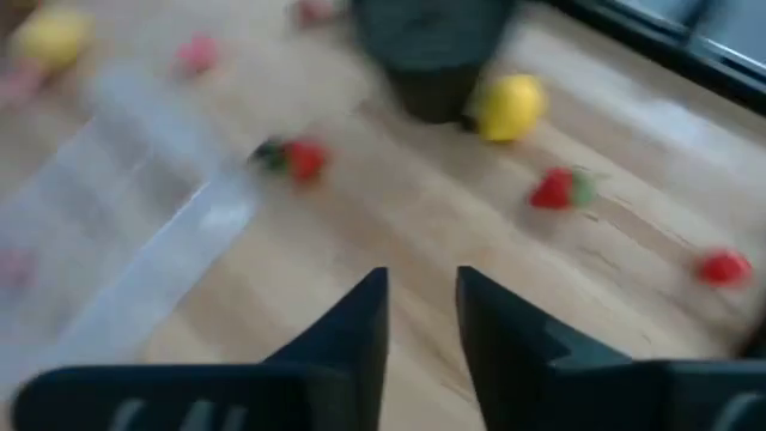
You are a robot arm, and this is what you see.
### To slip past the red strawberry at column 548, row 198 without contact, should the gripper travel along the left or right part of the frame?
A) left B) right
A

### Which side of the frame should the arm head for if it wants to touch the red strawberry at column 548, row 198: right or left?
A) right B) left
A

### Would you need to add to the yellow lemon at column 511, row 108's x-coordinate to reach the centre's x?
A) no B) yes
A

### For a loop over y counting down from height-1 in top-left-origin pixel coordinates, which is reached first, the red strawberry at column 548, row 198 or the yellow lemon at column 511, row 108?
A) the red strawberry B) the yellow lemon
A

